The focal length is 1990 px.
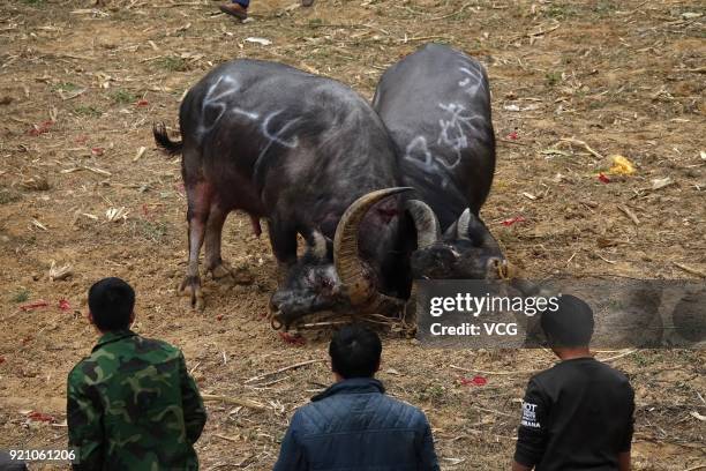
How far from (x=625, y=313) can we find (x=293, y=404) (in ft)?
8.85

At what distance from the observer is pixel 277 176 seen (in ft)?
42.5

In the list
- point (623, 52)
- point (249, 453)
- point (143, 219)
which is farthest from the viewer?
point (623, 52)

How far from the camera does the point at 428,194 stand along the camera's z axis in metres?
13.3

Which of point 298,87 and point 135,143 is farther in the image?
point 135,143

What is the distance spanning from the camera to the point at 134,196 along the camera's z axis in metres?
16.9

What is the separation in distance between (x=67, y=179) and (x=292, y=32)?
6249 millimetres

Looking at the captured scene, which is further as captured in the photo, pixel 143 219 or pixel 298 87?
pixel 143 219

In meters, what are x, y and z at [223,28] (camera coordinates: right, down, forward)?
(-1.54, -2.46, 23.62)

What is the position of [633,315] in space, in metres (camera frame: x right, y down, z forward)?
(1.81, 0.52, 12.79)

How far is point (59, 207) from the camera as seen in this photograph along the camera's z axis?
652 inches

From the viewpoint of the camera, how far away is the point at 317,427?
685 centimetres

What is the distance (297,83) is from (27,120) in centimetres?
674

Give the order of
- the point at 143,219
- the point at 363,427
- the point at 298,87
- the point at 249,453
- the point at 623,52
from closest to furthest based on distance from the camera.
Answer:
the point at 363,427, the point at 249,453, the point at 298,87, the point at 143,219, the point at 623,52

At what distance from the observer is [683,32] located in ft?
70.0

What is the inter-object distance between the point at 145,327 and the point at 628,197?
4.54 meters

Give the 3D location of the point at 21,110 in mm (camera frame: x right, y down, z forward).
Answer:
(-3356, -1267, 20107)

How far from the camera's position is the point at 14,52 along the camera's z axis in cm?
2280

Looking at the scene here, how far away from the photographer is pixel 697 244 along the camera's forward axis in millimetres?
14436

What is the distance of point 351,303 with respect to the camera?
12221mm

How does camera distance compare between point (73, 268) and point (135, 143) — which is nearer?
point (73, 268)

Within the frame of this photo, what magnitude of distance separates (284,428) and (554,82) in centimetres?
994

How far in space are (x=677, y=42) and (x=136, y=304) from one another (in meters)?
9.07
